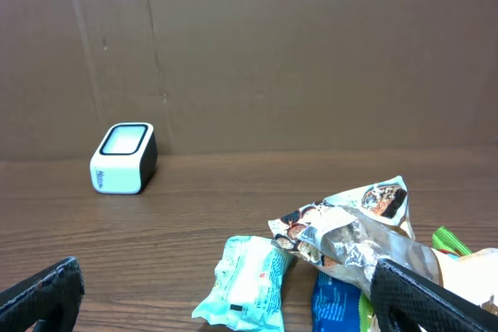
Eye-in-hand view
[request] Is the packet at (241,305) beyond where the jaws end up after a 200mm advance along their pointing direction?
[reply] nope
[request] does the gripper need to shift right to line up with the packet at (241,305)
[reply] yep
